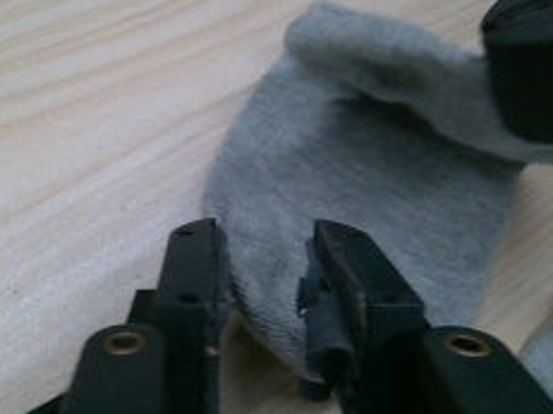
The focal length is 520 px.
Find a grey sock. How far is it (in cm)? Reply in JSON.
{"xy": [372, 147], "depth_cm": 13.9}
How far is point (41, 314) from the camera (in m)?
0.12
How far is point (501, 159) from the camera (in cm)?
15.0
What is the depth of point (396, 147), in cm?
14.0
